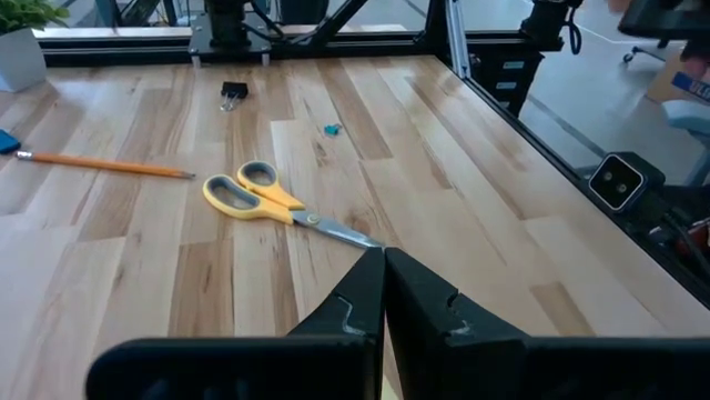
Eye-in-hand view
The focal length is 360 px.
I want to know how far point [59, 246] is from the camera. Give it in cm. Round it.
29 cm.
please estimate depth for point [111, 76]
Give it in cm. Round it.
52 cm.
From where the camera stands, is point [564, 128] or point [279, 282] closer?
Point [279, 282].
Estimate the distance from the camera to point [478, 299]. Give it in cm. Round it.
28 cm.
Seen from the camera, which is farther off, point [361, 298] or point [364, 56]?
Point [364, 56].
